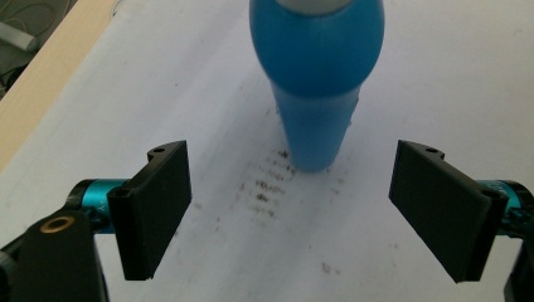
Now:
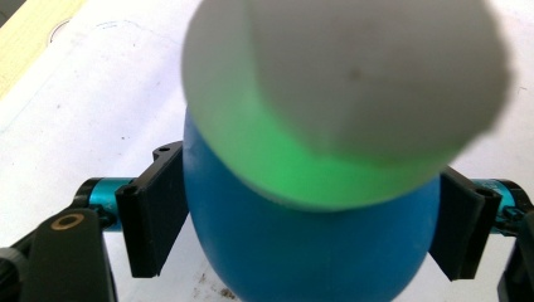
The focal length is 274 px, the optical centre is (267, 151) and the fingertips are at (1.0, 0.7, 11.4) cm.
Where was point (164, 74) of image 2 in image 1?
[207, 34]
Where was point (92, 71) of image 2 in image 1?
[150, 33]
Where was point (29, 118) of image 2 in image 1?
[104, 73]
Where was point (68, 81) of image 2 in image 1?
[132, 42]
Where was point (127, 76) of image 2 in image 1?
[177, 36]
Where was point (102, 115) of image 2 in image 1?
[160, 68]
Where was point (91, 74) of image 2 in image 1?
[149, 36]
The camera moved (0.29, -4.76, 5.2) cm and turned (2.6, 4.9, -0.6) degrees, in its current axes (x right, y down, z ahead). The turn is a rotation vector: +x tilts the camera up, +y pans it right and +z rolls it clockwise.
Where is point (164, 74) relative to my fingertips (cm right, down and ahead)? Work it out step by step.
Same point in image 1: (207, 34)
Lens distortion: small
With the camera's turn undone = (207, 34) rotated by (-2.6, -4.9, 0.6) degrees = (184, 45)
Shift in y = 45 − 74 = -29 px
Pixels from centre = 45 − 151 = -106 px
Depth = (focal length × move down − pixels from centre × move ahead) ÷ shift = (274 × (-4.76) − (-106) × 5.2) ÷ (-29) = (-1304.24 − (-551.2)) ÷ (-29) = -753.04 ÷ (-29) = 26.0 cm
Right of the camera = (x − centre x) × depth ÷ focal length = (164 − 267) × 26.0 ÷ 274 = -9.8 cm
Down from the camera = (y − centre y) × depth ÷ focal length = (74 − 151) × 26.0 ÷ 274 = -7.3 cm
Offset = (right, down, depth) − fingertips = (-9.8, -7.3, 26.0) − (1.0, 0.7, 11.4) = (-10.8, -8.0, 14.6) cm
Between the fingers? no
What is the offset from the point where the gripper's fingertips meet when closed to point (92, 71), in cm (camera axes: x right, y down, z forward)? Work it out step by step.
Same point in image 1: (150, 33)
Lens distortion: small
With the camera's turn undone = (150, 33) rotated by (-2.6, -4.9, 0.6) degrees = (125, 42)
Shift in x = 125 − 92 = 33 px
Pixels from centre = 125 − 267 = -142 px
Depth = (focal length × move right − pixels from centre × move ahead) ÷ shift = (274 × 0.29 − (-142) × 5.2) ÷ 33 = (79.46 − (-738.4)) ÷ 33 = 817.86 ÷ 33 = 24.8 cm
Right of the camera ≈ -16.0 cm
Down from the camera ≈ -7.3 cm
Offset = (right, down, depth) − fingertips = (-16.0, -7.3, 24.8) − (1.0, 0.7, 11.4) = (-17.0, -8.0, 13.4) cm
Between the fingers? no
